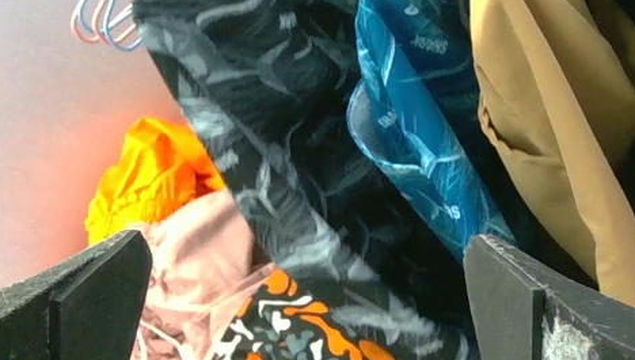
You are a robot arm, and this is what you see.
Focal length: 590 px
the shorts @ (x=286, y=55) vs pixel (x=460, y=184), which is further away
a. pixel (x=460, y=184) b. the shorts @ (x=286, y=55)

b

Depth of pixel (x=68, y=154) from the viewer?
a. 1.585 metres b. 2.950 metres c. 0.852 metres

c

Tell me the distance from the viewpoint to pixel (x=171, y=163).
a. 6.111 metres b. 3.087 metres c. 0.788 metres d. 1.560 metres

c

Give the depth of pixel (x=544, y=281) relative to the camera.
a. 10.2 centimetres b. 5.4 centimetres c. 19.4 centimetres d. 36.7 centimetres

a

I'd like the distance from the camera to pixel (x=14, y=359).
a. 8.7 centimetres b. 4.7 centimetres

a

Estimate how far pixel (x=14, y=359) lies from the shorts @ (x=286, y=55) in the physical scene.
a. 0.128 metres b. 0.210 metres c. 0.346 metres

c

